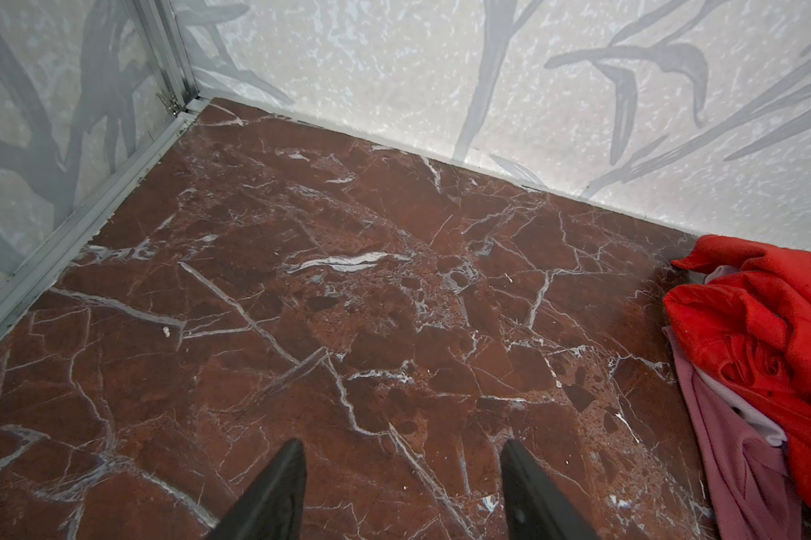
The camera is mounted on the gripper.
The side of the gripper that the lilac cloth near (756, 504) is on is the right.
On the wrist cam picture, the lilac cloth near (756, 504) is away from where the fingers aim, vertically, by 201 millimeters down.
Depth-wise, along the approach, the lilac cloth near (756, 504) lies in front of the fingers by 99 millimeters.
